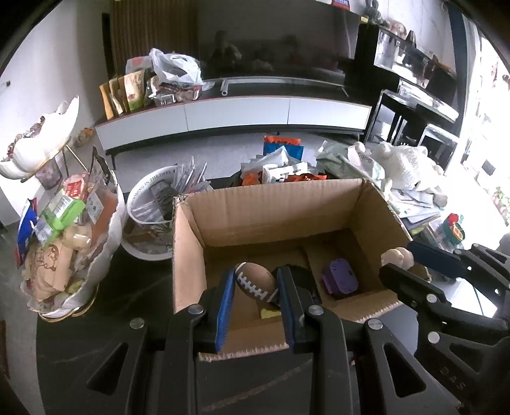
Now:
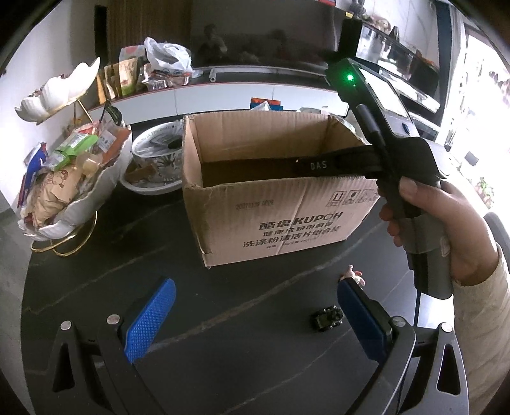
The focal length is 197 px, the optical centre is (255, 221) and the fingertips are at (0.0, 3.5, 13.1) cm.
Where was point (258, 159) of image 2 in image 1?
[273, 241]
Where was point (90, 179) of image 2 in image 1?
[84, 254]
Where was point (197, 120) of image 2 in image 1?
[192, 202]
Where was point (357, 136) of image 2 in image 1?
[397, 216]
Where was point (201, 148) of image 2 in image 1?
[201, 232]
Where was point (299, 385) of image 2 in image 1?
out of view
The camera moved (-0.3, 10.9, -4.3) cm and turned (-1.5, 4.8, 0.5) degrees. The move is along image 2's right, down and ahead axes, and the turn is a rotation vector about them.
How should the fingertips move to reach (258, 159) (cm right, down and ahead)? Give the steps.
In image 1: (273, 241)
Lens distortion: small
With the camera's turn undone = (273, 241) rotated by (1.5, -4.8, -0.5) degrees = (257, 236)
Parallax in y = 236 - 159 = 77 px
Pixels from centre = 236 - 221 = 15 px
Depth = (focal length * move down - pixels from centre * move ahead) / parallax = (197 * 10.9 - 15 * (-4.3)) / 77 = (2147.3 - (-64.5)) / 77 = 2211.8 / 77 = 28.7 cm
Right of the camera: about 0.4 cm
Down from the camera: about -9.5 cm
Offset = (right, down, depth) - fingertips = (0.4, -9.5, 28.7) - (0.0, 3.5, 13.1) = (0.4, -13.0, 15.6) cm
Between the fingers? no
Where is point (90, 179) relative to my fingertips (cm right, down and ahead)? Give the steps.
In image 1: (84, 254)
Lens distortion: too large to triangulate
Estimated depth: about 20.2 cm
Right of the camera: about -23.4 cm
Down from the camera: about -6.0 cm
Offset = (right, down, depth) - fingertips = (-23.4, -6.0, 20.2) - (0.0, 3.5, 13.1) = (-23.4, -9.5, 7.1) cm
Between the fingers? no
